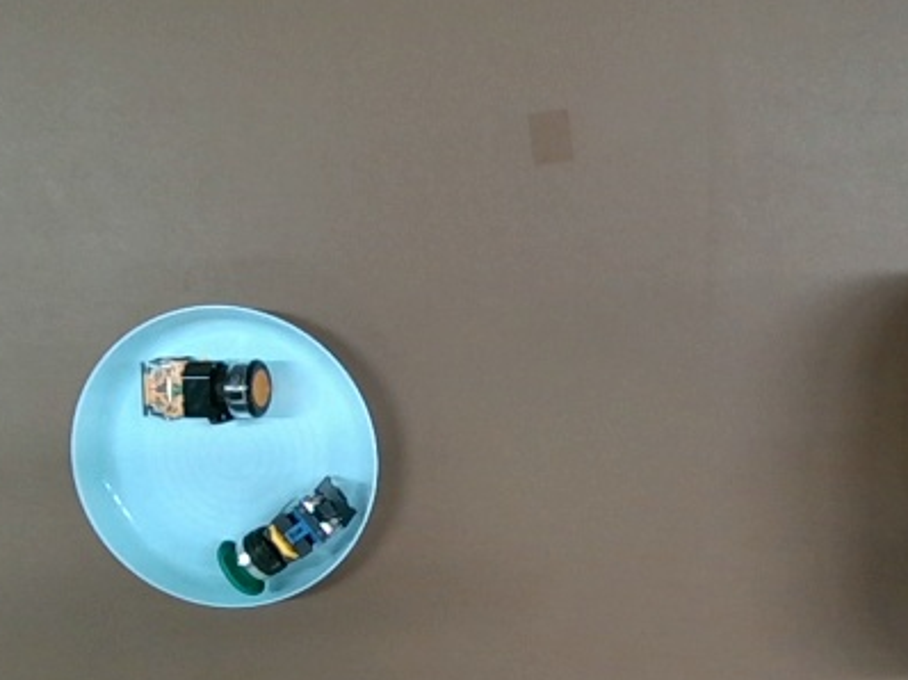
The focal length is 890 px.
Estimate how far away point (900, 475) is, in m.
0.547
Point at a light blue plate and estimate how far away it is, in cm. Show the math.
Pixel: (167, 489)
Edges: (71, 456), (377, 456)
Size in pixels = 377 - 71 = 306 px
Physical size ≈ 18.6 cm
Depth = focal length × physical size / size in pixels = 890 × 18.6 / 306 = 54.1 cm
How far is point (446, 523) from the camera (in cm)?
55.3
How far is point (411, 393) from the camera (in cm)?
54.1
